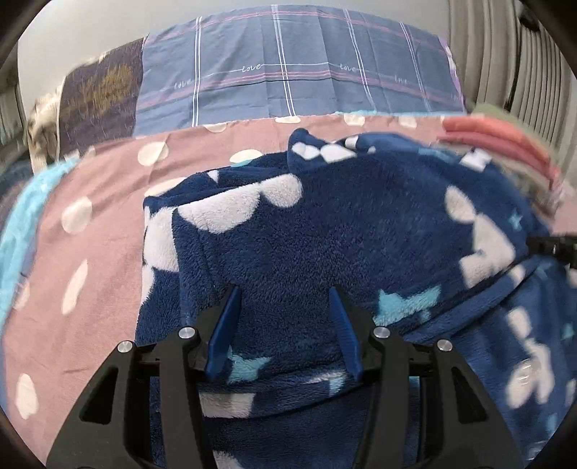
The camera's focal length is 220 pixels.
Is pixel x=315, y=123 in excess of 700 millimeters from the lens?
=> No
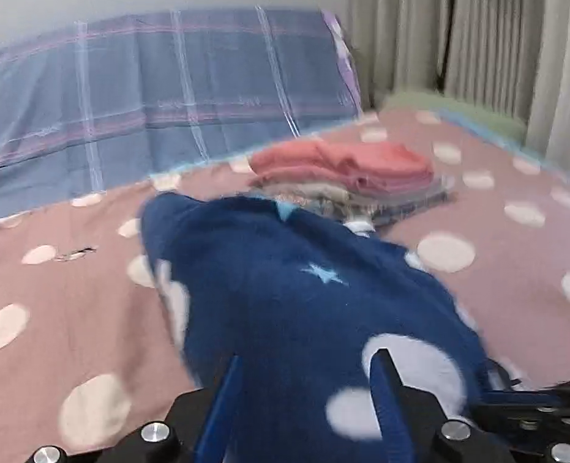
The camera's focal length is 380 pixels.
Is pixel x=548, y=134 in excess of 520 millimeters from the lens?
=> Yes
